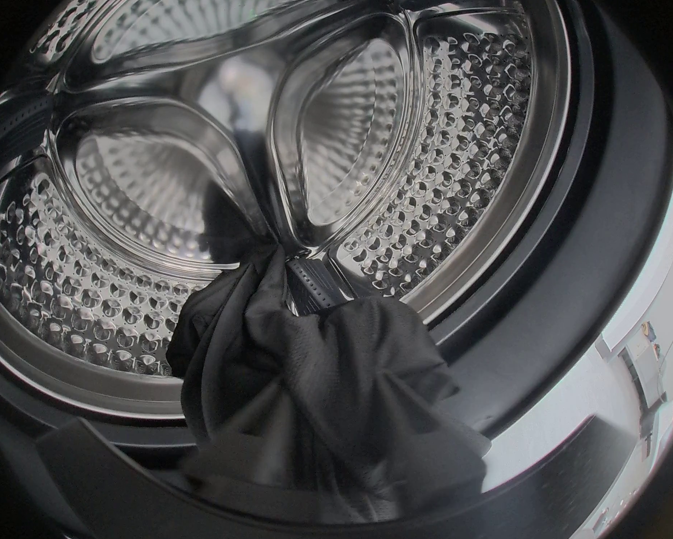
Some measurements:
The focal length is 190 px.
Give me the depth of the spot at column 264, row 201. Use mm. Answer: 217
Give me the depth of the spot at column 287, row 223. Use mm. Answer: 257
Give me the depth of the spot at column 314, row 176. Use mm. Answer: 234
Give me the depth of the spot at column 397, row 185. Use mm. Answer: 283
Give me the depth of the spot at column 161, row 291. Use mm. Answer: 192
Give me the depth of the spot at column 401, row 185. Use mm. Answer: 279
